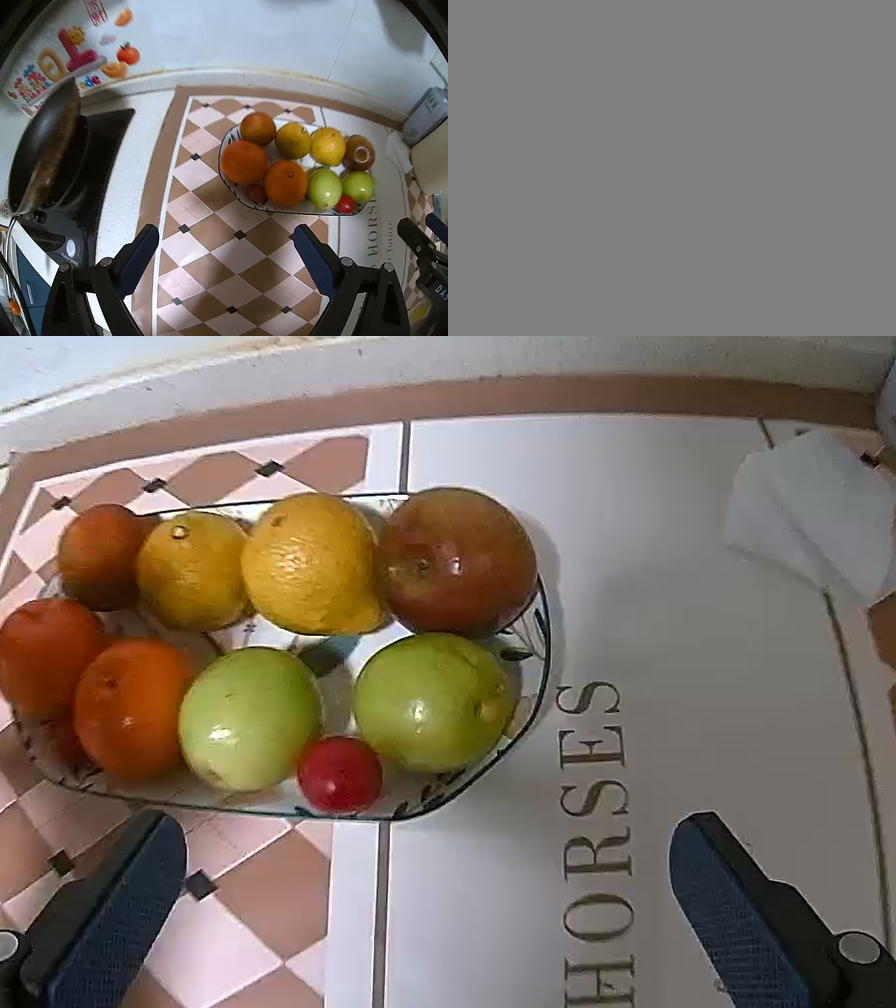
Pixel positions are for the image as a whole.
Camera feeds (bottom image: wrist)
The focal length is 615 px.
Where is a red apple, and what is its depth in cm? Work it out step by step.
Position in the image: (457, 561)
Endpoints: (376, 554), (538, 569)
Apparent size = sqrt((538 - 376)^2 + (569 - 554)^2) = 163 px
Real size: about 6.3 cm
Distance = focal length * real size / apparent size = 615 * 6.3 / 163 = 23.8 cm
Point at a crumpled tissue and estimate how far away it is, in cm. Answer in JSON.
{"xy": [818, 517], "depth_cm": 27.8}
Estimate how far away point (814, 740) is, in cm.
23.9
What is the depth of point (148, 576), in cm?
25.9
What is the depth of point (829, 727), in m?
0.240
